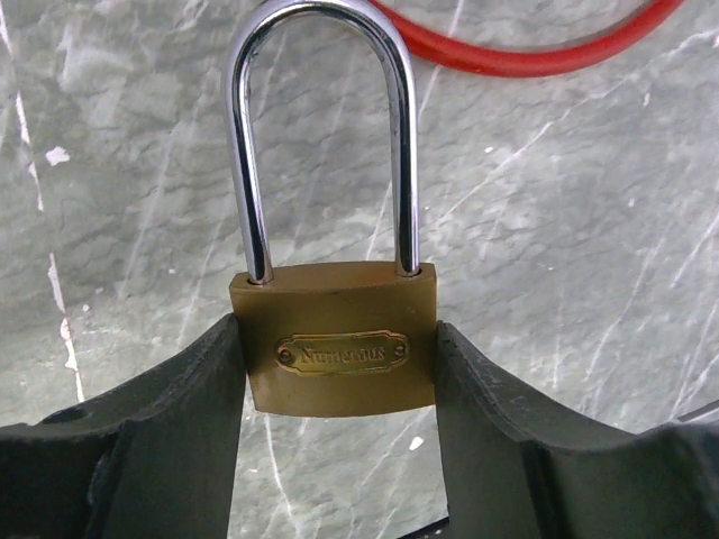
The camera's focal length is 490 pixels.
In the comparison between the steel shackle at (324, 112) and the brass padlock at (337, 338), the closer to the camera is the brass padlock.
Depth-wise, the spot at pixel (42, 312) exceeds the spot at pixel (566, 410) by 112 millimetres.
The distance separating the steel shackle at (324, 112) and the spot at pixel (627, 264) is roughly 254 millimetres.
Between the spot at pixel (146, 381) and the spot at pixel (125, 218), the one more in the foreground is the spot at pixel (146, 381).
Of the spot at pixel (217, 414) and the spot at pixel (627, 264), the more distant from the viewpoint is the spot at pixel (627, 264).
